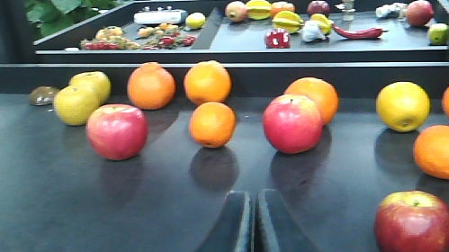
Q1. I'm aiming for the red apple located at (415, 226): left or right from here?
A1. right

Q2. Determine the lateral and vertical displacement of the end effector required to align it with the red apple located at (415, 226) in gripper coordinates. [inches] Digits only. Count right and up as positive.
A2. (6.2, -7.1)

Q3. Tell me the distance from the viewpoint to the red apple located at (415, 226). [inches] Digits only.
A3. 16.8

